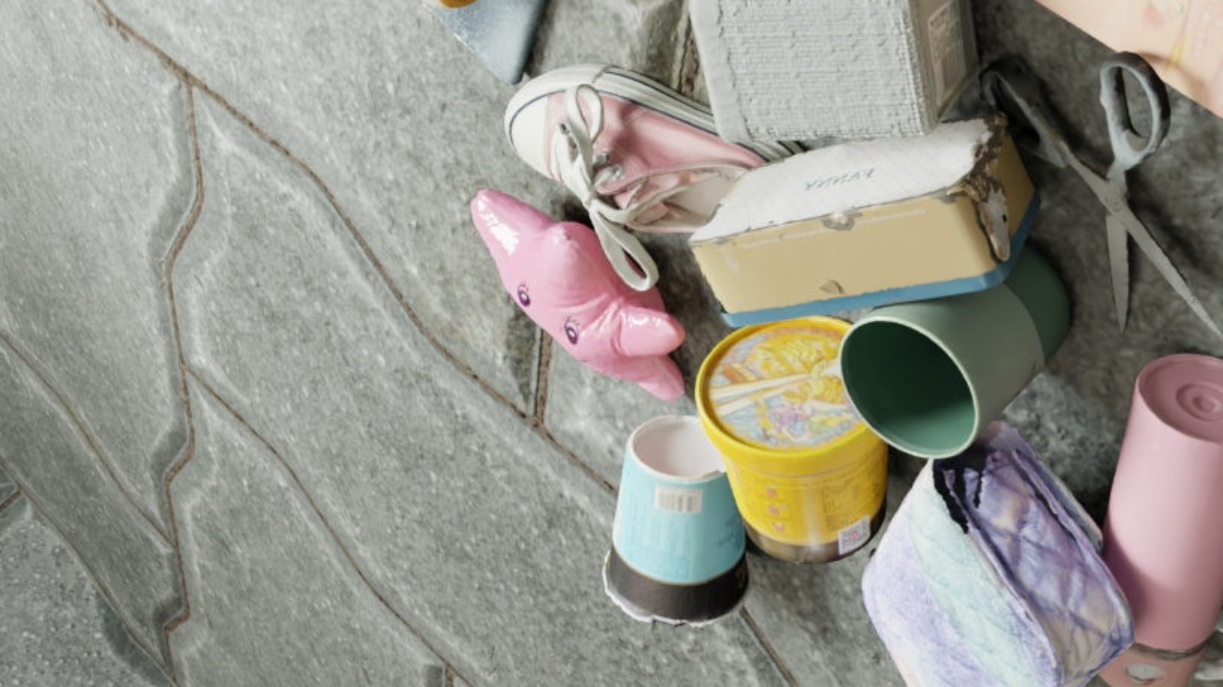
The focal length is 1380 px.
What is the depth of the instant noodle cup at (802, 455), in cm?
84.4
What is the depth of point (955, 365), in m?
0.687
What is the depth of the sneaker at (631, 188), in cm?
86.2
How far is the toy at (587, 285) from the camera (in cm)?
95.6
